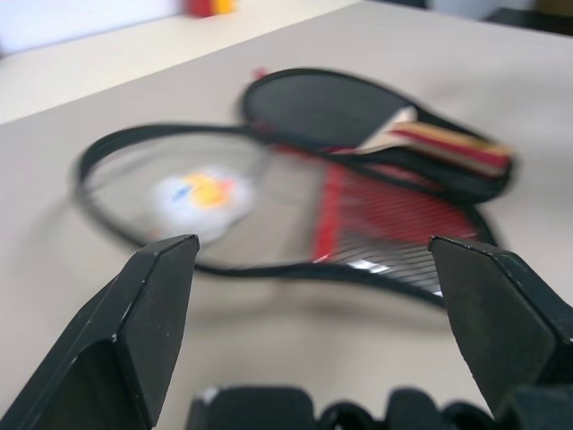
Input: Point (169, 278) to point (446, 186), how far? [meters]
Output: Somewhere around 0.24 meters.
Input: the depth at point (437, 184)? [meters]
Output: It's roughly 0.27 meters from the lens.
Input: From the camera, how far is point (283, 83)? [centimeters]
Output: About 42 centimeters from the camera.
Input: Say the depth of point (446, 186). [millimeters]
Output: 268 millimeters from the camera.
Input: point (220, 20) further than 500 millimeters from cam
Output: yes
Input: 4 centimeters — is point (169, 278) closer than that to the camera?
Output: no
